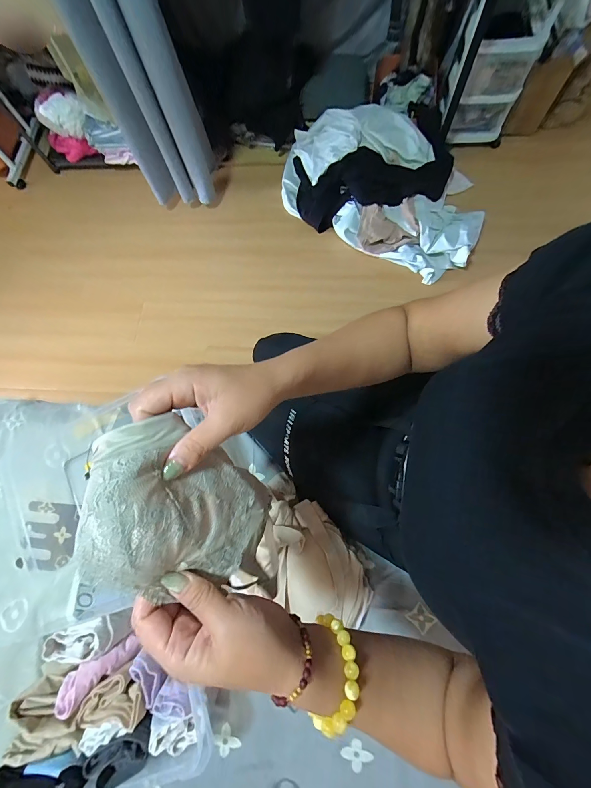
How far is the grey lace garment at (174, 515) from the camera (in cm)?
24.5
